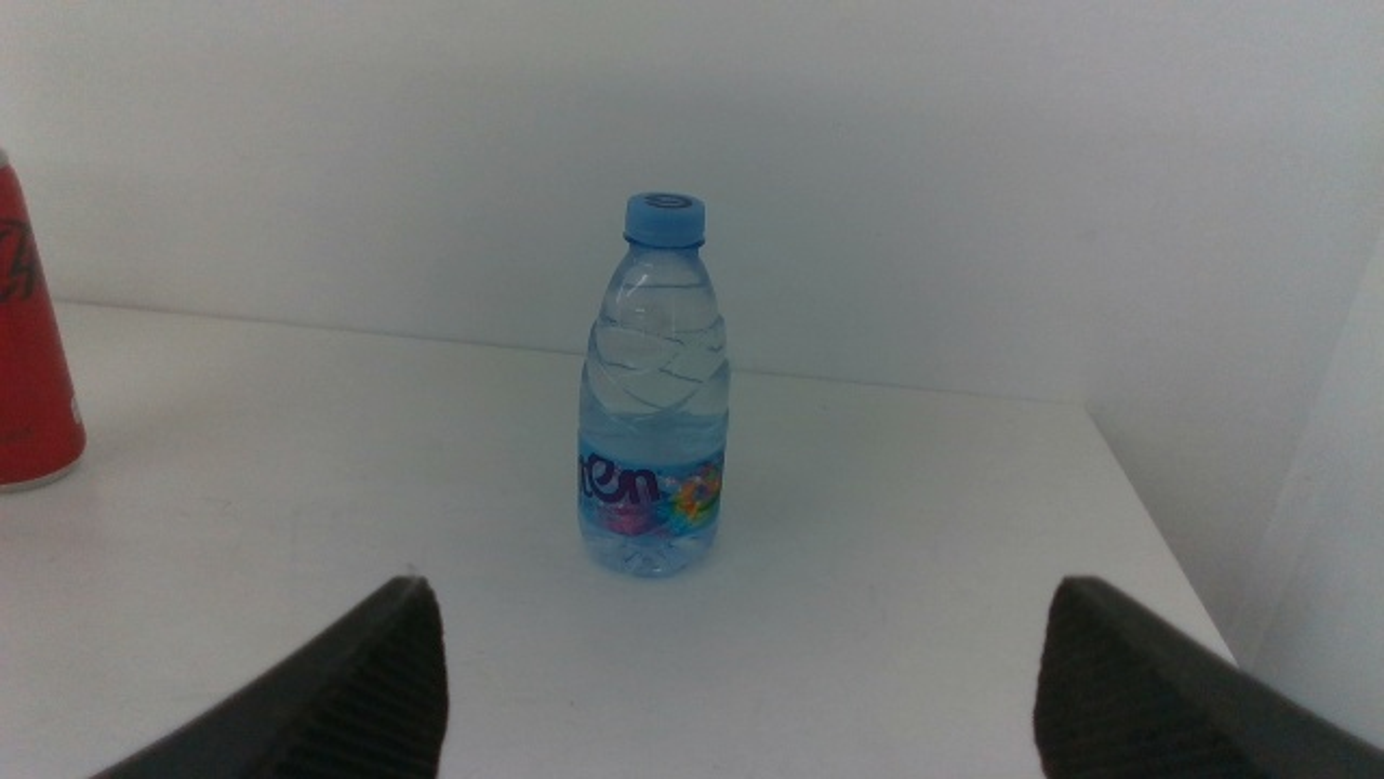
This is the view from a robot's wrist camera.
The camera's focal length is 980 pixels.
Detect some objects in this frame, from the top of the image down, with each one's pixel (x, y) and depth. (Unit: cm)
clear plastic water bottle: [654, 388], 39.9 cm
red soda can: [42, 431], 46.4 cm

